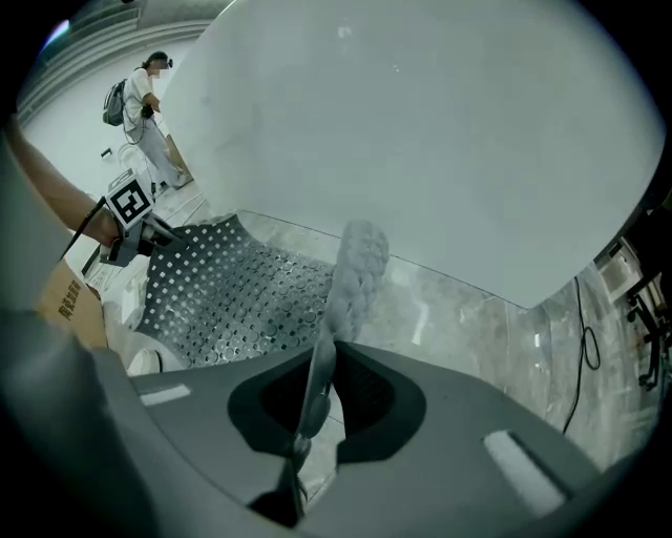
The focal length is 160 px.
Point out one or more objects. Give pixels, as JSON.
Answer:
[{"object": "mat", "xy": [231, 294]}, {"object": "white bathtub wall", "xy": [420, 138]}]

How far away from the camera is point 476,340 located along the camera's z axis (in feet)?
0.819
